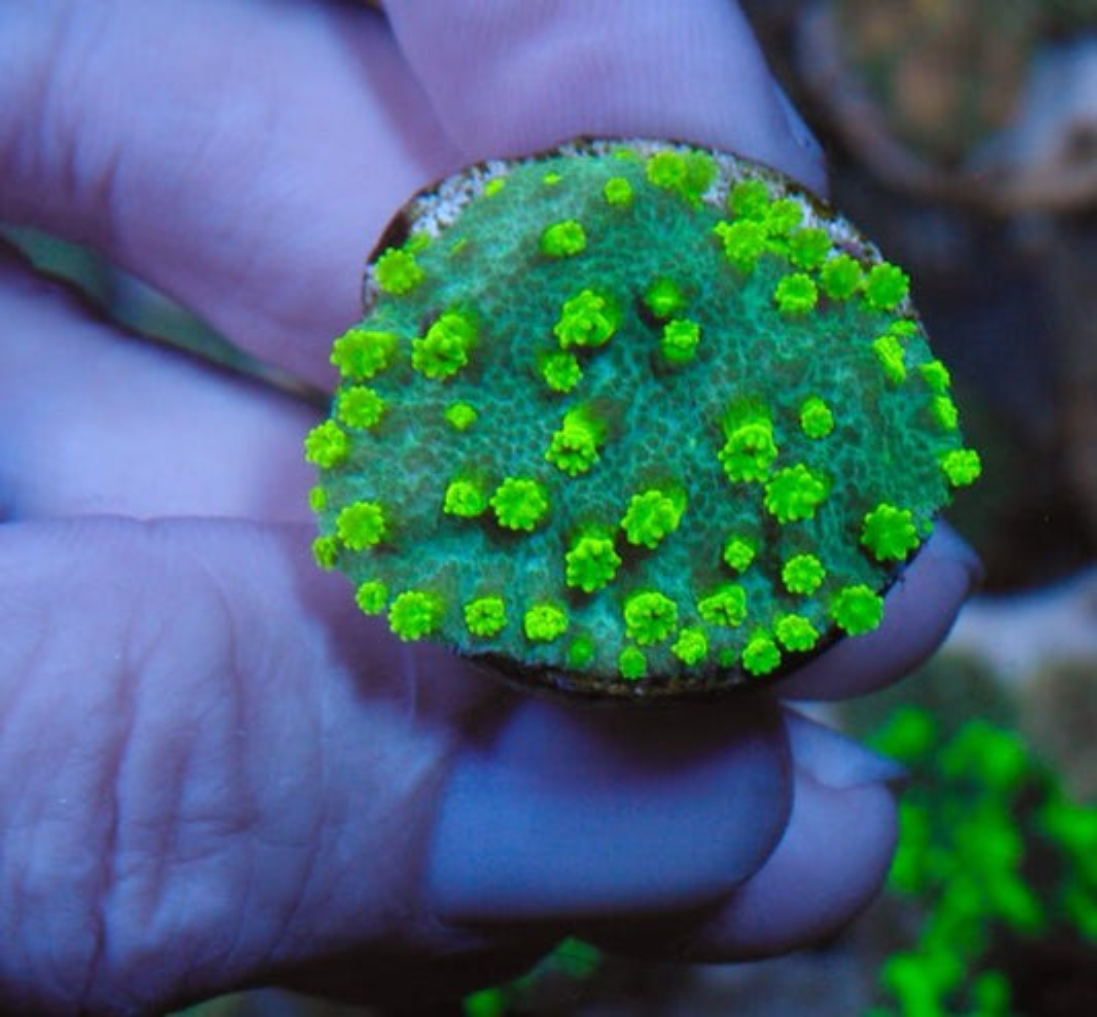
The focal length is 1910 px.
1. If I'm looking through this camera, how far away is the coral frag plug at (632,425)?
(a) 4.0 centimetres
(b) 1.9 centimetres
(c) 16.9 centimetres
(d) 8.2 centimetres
d
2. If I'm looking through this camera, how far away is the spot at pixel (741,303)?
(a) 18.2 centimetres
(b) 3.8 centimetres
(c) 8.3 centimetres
c
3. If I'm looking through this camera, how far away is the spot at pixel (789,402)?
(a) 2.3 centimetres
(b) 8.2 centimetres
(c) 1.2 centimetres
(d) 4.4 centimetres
b
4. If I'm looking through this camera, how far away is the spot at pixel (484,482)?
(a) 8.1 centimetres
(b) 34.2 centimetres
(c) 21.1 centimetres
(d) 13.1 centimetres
a
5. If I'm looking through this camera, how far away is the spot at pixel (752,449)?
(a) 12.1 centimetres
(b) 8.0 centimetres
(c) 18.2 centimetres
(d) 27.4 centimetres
b
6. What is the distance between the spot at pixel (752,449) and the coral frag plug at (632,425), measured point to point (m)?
0.005 metres
